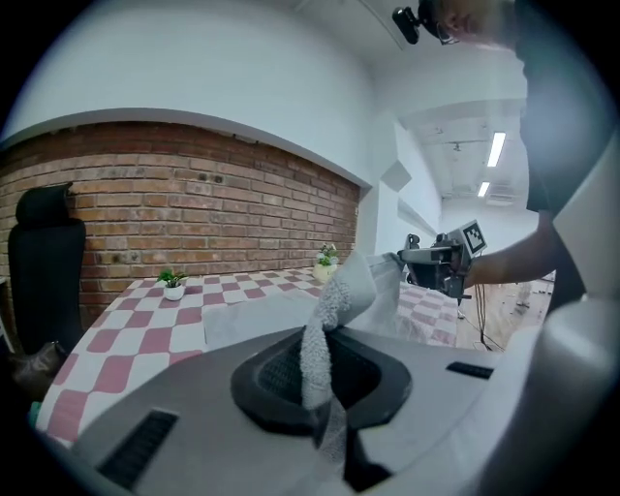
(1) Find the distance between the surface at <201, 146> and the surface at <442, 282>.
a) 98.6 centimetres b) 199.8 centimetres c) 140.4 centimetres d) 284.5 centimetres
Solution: a)
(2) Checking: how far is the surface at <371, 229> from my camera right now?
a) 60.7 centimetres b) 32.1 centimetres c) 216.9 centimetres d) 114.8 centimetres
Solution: d)
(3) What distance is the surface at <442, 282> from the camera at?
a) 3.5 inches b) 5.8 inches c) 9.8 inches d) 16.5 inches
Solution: c)
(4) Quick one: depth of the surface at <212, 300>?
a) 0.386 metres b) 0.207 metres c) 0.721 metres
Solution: a)
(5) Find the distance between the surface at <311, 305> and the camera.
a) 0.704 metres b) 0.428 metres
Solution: b)
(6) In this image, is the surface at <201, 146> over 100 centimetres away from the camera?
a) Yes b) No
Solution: b)
